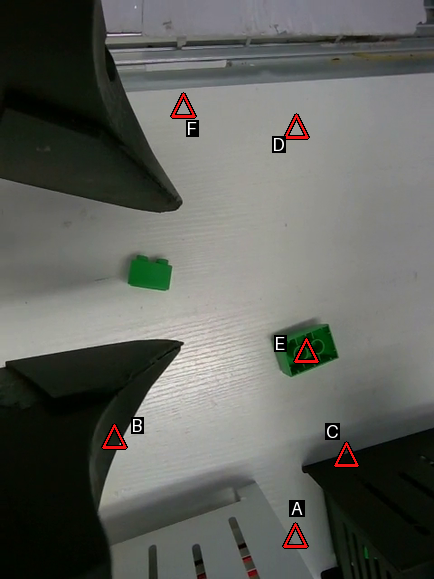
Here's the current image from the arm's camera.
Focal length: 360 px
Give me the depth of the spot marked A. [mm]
319 millimetres
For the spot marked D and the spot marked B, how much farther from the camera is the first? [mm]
251 millimetres
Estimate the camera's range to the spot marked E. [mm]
304 millimetres
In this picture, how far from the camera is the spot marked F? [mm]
313 millimetres
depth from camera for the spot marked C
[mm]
329 millimetres
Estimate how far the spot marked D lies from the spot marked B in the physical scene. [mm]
330 millimetres
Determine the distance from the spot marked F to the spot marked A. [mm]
400 millimetres
